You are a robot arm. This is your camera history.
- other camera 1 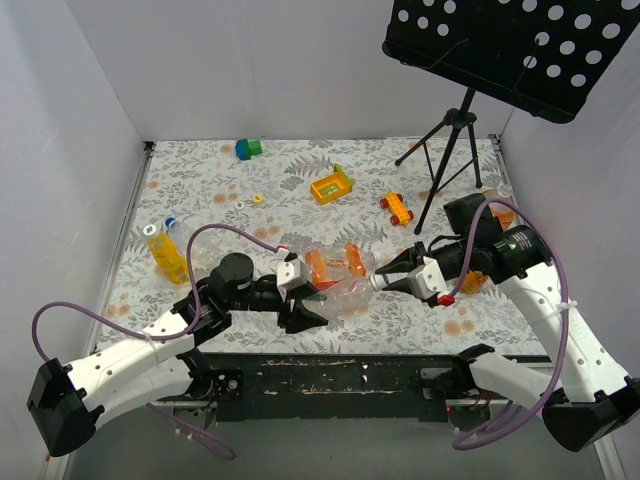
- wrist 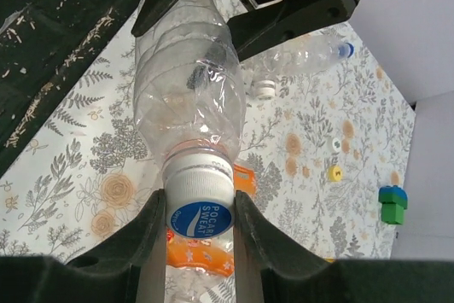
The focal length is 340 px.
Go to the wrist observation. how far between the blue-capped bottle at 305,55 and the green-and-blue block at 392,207 They're about 39.7 cm apart.
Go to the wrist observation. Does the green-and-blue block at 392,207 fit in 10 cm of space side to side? Yes.
